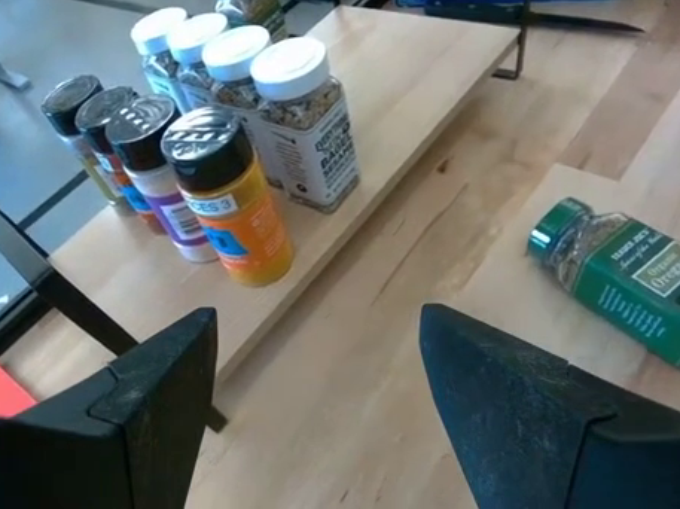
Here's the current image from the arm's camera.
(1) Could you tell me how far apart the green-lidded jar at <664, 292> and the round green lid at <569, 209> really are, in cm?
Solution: 6.9cm.
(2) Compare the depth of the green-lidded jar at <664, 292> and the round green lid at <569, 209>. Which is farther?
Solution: The round green lid.
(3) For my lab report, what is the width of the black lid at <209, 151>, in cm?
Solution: 3.9cm.
